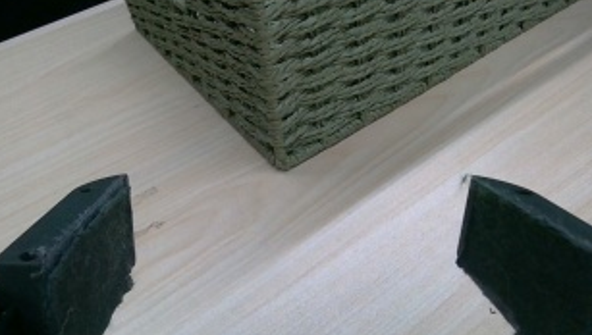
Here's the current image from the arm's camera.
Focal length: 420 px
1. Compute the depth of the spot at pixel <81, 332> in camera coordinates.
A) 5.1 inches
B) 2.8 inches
B) 2.8 inches
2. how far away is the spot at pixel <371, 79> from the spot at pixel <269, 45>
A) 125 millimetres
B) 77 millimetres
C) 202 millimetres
B) 77 millimetres
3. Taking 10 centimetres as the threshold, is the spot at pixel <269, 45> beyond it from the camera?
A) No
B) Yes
B) Yes
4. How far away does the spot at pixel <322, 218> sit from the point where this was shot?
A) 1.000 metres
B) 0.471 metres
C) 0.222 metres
C) 0.222 metres
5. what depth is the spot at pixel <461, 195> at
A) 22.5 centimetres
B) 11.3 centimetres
A) 22.5 centimetres
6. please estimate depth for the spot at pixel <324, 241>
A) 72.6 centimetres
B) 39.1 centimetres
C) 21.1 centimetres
C) 21.1 centimetres
